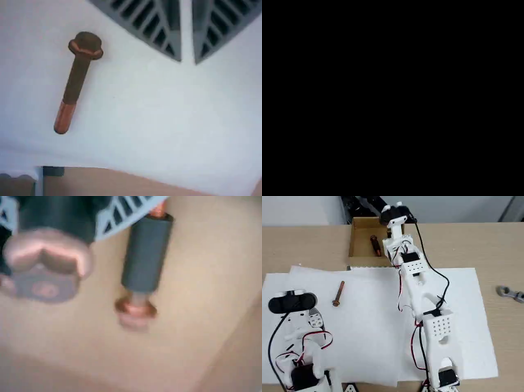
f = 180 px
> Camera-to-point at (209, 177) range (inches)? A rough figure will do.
7
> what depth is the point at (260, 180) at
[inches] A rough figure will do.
7
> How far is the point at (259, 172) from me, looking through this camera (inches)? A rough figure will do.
7
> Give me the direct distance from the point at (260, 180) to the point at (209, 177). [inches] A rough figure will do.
2
